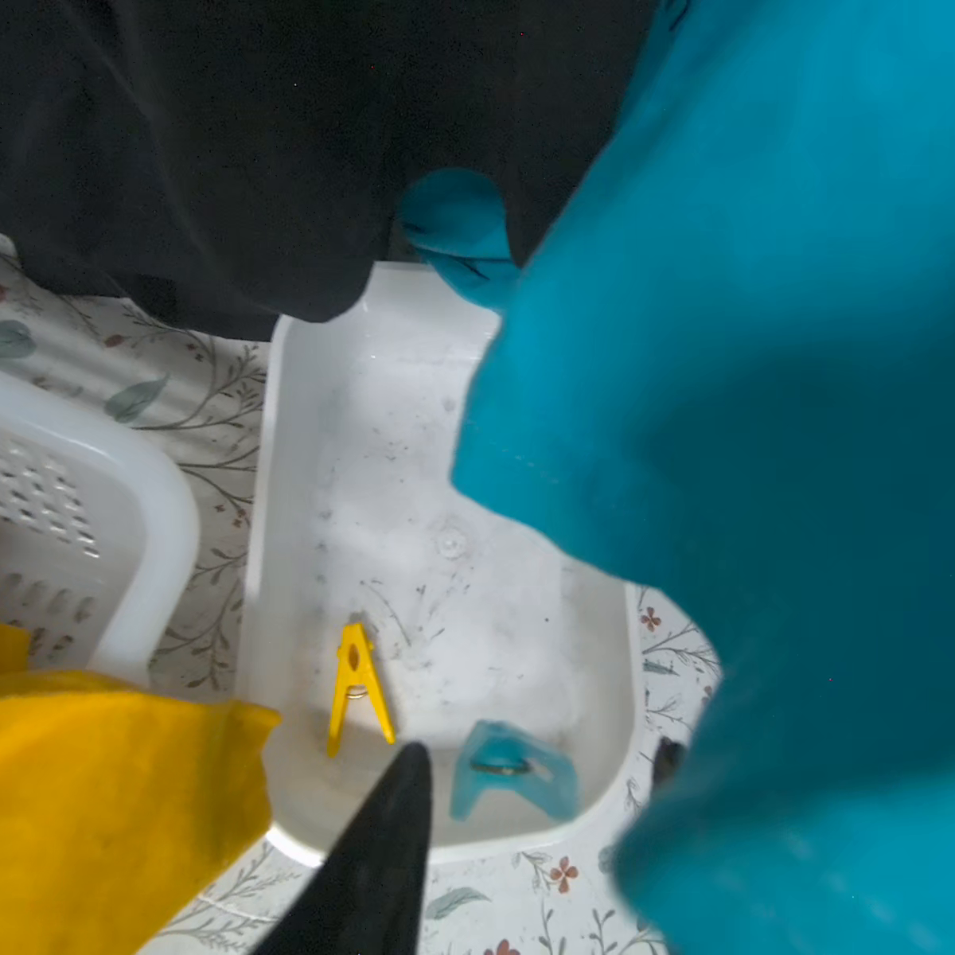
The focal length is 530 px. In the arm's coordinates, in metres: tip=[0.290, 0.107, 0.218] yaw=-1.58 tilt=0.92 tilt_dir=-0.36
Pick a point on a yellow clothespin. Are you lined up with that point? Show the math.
Yellow clothespin: pixel (357, 691)
Spot straight below the gripper: (385, 726)
Error right in the image ≈ -0.015 m
Error up in the image ≈ 0.014 m
Image right, in the arm's axes = (cos(yaw), sin(yaw)) = (cos(-1.58), sin(-1.58)) = (-0.009, -1.000)
Image up, in the arm's axes = (-sin(yaw), cos(yaw)) = (1.000, -0.009)
Move = error right * image right + error up * image up = -0.015 * (-0.009, -1.000) + 0.014 * (1.000, -0.009) = (0.014, 0.015) m
Goal = tip + move = (0.290, 0.107) + (0.014, 0.015) = (0.304, 0.122) m
Distance to move = sqrt(0.014^2 + 0.015^2) = 0.021 m
Lined up (within 0.02 m)? 0.021 >= 0.02, so no
